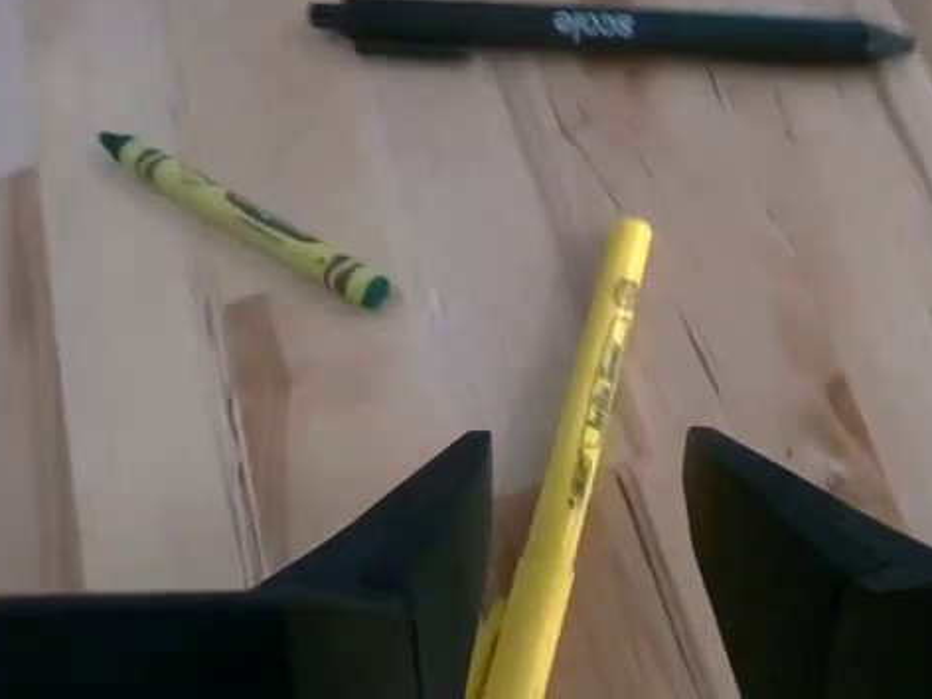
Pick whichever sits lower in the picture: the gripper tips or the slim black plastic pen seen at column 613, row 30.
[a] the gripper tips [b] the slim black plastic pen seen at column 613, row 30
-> a
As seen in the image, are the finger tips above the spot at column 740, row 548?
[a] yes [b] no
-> a
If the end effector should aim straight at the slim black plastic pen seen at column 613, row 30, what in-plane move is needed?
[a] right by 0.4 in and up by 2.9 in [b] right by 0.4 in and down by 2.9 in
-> a
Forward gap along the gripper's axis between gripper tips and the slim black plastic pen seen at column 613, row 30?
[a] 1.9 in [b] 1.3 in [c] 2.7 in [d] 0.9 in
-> c
